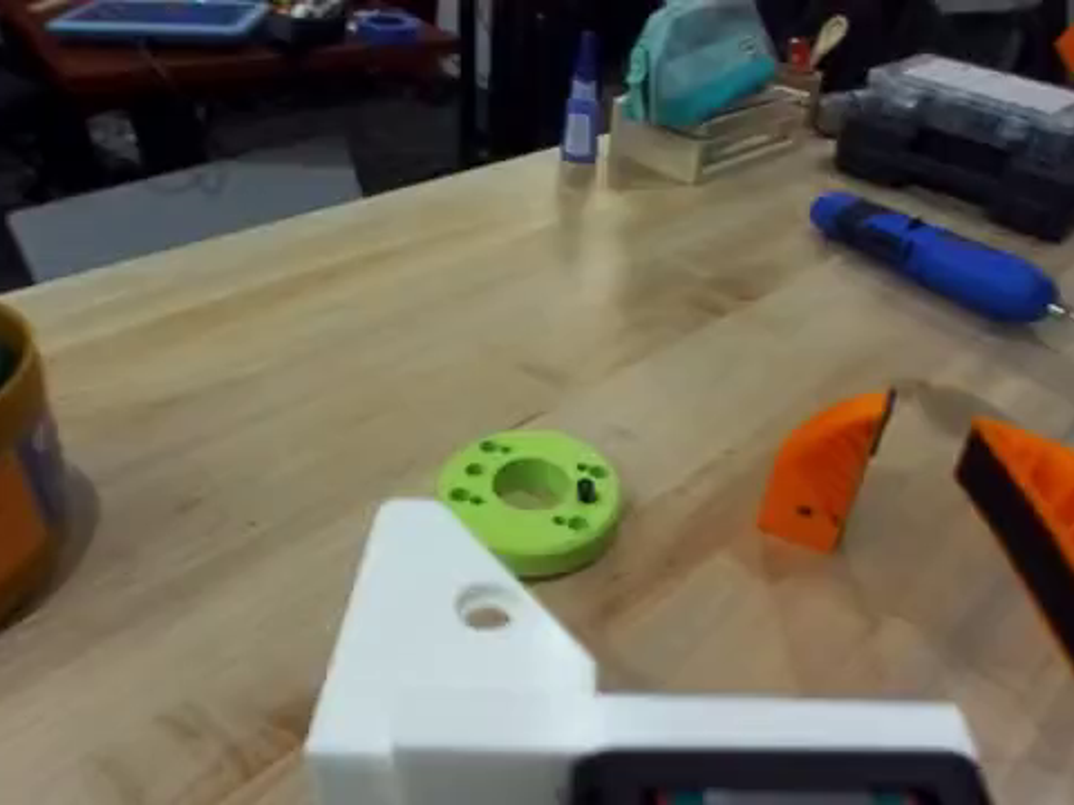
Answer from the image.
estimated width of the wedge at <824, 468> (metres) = 0.039
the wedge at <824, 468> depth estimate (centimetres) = 38.0
